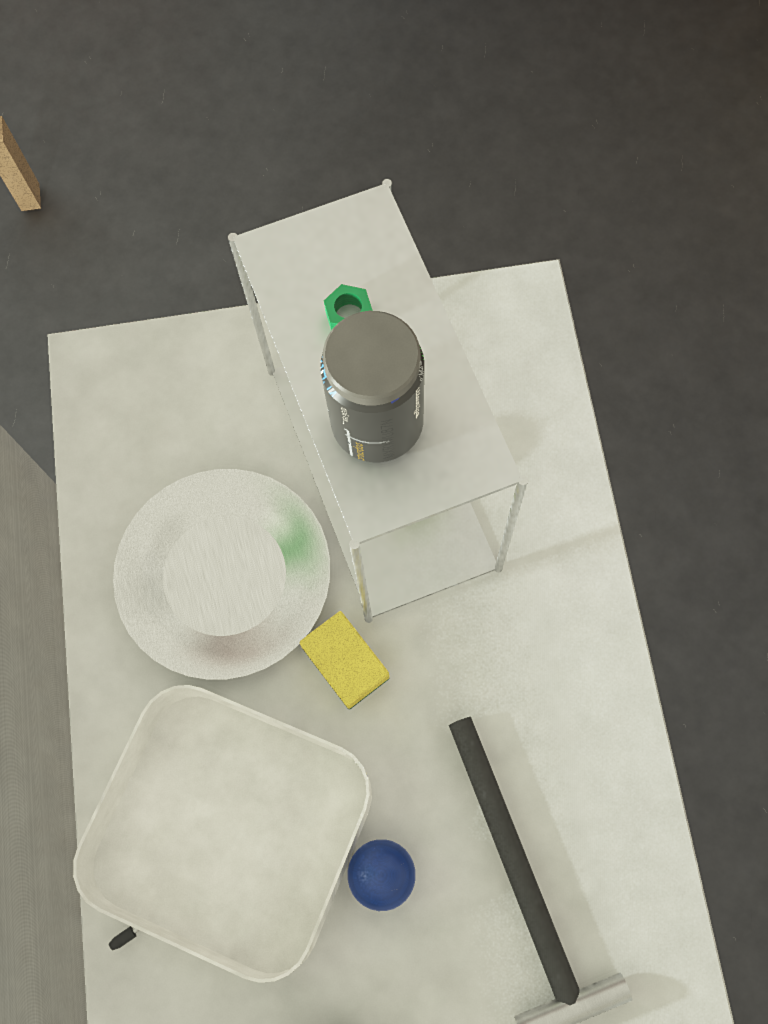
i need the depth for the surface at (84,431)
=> 124.8 centimeters
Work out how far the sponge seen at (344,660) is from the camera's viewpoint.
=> 112.6 centimeters
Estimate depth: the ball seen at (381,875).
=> 102.5 centimeters
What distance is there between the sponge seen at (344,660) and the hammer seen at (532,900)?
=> 29.9 centimeters
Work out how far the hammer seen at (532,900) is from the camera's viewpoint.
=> 105.4 centimeters
